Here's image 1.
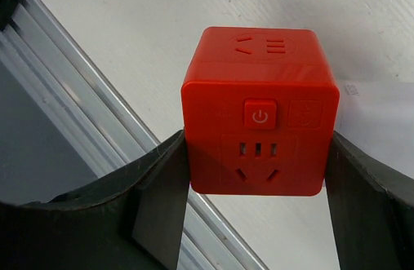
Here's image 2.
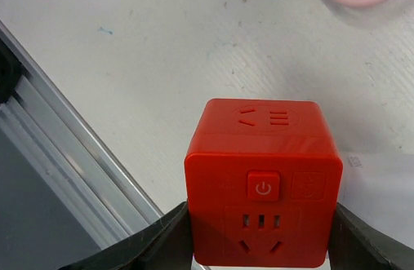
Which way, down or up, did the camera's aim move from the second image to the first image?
Down.

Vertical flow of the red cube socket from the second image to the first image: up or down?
Up.

